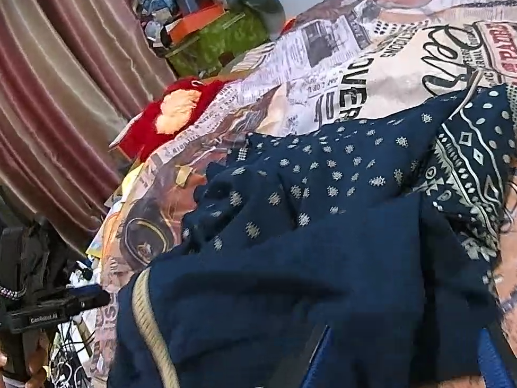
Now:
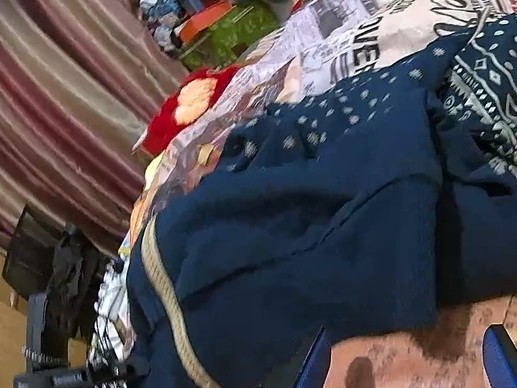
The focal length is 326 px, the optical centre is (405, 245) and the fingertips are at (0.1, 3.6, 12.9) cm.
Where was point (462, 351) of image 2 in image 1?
out of view
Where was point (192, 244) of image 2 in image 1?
[185, 311]
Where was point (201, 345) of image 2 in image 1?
out of view
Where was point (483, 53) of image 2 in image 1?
[469, 126]
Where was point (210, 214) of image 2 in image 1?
[203, 286]
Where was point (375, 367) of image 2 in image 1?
out of view
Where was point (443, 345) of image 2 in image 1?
out of view
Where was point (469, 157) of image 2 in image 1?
[450, 262]
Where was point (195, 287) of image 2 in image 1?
[187, 354]
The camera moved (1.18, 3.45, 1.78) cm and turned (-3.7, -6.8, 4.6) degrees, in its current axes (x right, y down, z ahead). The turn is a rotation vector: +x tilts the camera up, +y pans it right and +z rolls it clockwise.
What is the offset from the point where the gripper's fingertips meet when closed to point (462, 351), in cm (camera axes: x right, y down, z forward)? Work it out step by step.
Match in image 1: out of view, so can't triangulate
Depth by eye ≈ 13.6 cm
Right of the camera ≈ 2.5 cm
Down from the camera ≈ 4.6 cm
Offset = (right, down, depth) − fingertips = (2.5, 4.6, 13.6) − (0.1, 3.6, 12.9) = (2.4, 1.0, 0.7) cm
Between the fingers? maybe
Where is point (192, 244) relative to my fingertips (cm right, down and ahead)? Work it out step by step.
Match in image 1: (185, 311)
Lens distortion: too large to triangulate
Depth by eye ≈ 14.2 cm
Right of the camera ≈ -11.0 cm
Down from the camera ≈ -0.1 cm
Offset = (right, down, depth) − fingertips = (-11.0, -0.1, 14.2) − (0.1, 3.6, 12.9) = (-11.1, -3.7, 1.3) cm
Between the fingers? no
